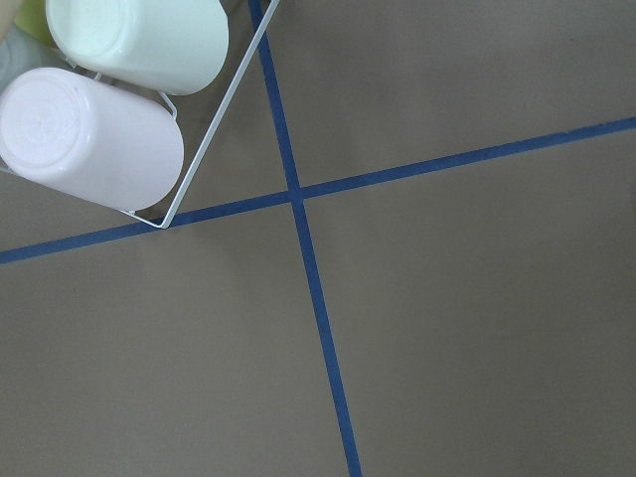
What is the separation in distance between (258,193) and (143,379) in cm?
18.0

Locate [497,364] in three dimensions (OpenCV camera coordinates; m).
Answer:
(0.148, 0.102, 0.383)

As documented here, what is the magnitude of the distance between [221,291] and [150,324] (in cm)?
6.4

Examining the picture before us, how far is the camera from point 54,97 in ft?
0.735

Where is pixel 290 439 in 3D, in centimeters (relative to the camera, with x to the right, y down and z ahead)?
(-2.3, 16.3, 38.0)

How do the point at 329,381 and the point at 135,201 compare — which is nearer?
the point at 135,201

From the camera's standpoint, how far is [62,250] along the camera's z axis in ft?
1.256

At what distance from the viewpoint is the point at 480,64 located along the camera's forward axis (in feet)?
1.282

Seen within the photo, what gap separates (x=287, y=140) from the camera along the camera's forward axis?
38.8 centimetres

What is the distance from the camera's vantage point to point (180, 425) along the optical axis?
0.379 m

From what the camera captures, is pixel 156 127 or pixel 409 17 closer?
pixel 156 127

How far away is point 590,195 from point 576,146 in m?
0.043

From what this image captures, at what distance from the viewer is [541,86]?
1.281 ft

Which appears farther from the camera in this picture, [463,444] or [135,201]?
[463,444]

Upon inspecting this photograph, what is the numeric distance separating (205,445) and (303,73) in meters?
0.320

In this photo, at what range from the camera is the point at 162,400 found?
1.246ft

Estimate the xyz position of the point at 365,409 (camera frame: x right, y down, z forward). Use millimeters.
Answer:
(38, 139, 381)

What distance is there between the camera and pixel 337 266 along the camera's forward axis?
1.262ft

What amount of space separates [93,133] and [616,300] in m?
0.406

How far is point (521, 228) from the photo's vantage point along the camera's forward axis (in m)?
0.386

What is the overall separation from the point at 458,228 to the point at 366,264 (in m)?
0.083
